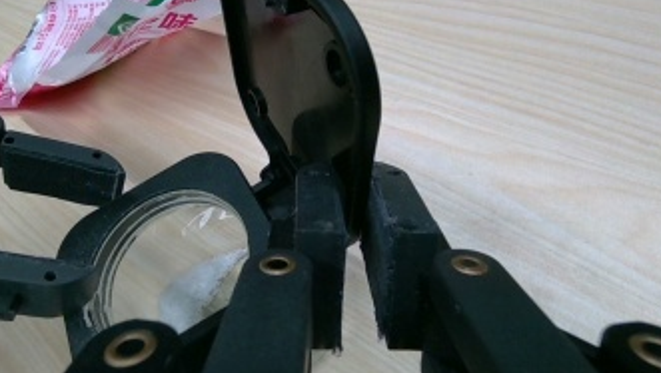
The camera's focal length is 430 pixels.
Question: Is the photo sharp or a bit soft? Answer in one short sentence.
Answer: The photo is a bit soft, with little fine detail.

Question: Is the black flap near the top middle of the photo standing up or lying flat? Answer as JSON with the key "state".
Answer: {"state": "standing up"}

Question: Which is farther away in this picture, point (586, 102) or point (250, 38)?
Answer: Point (586, 102)

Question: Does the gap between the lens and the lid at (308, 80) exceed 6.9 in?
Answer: No

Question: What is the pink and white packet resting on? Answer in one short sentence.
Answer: The packet is resting on a pale surface with a wood grain.

